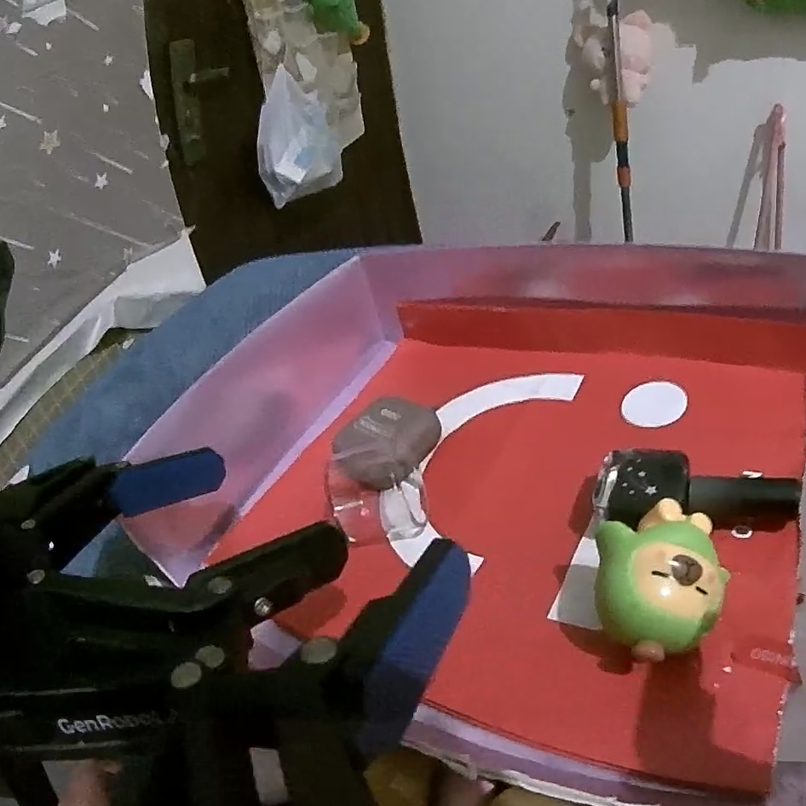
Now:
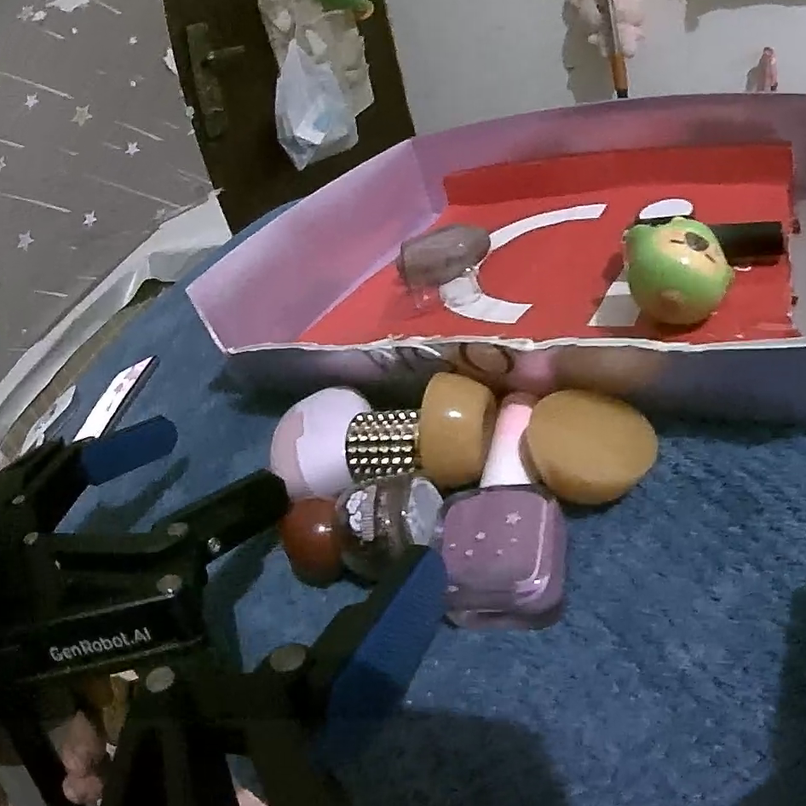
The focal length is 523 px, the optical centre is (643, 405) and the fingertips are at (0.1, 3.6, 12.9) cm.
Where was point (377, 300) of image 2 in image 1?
[316, 483]
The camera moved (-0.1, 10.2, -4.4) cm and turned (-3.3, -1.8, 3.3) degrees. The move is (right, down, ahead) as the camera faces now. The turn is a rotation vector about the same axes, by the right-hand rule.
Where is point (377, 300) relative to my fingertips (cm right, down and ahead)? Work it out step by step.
Match in image 1: (316, 483)
Lens distortion: too large to triangulate
Depth by eye ≈ 27.4 cm
Right of the camera ≈ -15.6 cm
Down from the camera ≈ -6.2 cm
From the fingertips = (right, down, depth) − fingertips = (-15.6, -6.2, 27.4) − (0.1, 3.6, 12.9) = (-15.7, -9.8, 14.5) cm
Would the fingertips close on that exact spot? no
